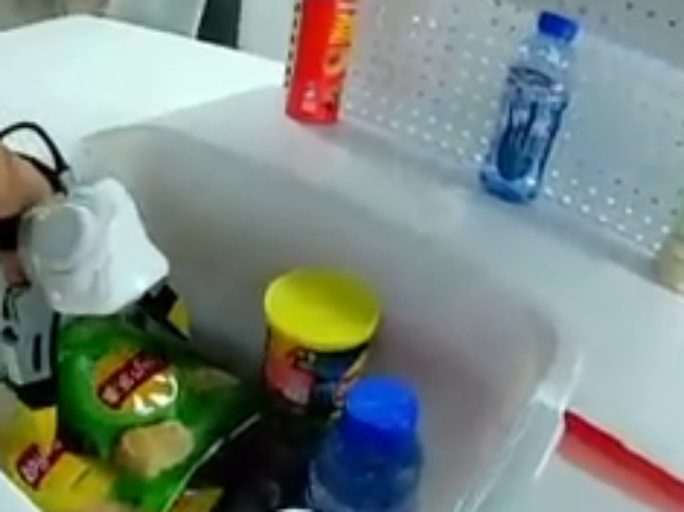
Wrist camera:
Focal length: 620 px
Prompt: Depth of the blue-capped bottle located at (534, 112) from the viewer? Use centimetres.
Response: It's about 54.9 cm away.

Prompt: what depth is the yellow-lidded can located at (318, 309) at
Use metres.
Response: Somewhere near 0.368 m.

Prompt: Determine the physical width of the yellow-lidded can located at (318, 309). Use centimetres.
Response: 5.8 cm or so.

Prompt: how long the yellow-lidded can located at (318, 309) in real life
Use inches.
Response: I make the yellow-lidded can located at (318, 309) about 3.6 in.

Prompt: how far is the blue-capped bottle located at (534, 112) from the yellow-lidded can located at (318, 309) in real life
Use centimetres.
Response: Just about 35.9 cm.

